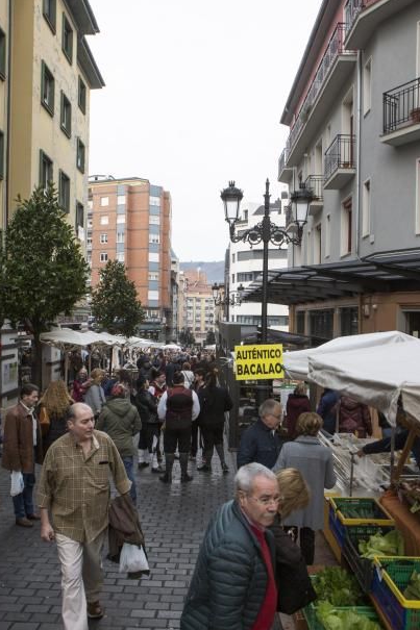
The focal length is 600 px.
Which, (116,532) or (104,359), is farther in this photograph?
(104,359)

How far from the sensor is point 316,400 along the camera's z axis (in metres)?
19.4

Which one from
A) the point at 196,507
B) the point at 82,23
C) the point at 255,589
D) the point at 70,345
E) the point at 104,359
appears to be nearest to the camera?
the point at 255,589

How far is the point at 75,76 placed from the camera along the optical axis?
88.0 feet

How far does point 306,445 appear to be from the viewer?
609 cm

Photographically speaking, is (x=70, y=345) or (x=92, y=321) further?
(x=92, y=321)

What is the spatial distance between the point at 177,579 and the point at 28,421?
2.93 m

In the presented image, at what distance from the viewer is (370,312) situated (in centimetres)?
1562

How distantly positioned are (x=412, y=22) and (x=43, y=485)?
15.5 meters

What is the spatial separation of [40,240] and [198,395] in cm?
622

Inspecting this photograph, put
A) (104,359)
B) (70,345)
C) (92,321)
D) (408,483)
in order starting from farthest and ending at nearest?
(92,321), (104,359), (70,345), (408,483)

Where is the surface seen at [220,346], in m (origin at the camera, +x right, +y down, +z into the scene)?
(0.55, 1.65, 31.84)

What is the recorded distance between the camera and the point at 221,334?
100ft

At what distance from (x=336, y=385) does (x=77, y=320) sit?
84.9 ft

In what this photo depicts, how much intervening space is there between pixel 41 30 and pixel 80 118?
7285 millimetres

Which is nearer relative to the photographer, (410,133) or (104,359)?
(410,133)

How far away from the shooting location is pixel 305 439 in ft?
20.0

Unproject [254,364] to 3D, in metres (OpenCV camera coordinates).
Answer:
(0.72, 0.80, 9.65)

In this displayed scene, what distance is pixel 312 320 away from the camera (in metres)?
26.7

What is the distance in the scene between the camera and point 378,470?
756 cm

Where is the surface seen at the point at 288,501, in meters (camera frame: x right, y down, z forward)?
(0.55, 1.32, 4.27)

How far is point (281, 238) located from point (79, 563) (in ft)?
30.4

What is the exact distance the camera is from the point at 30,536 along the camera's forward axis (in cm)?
738
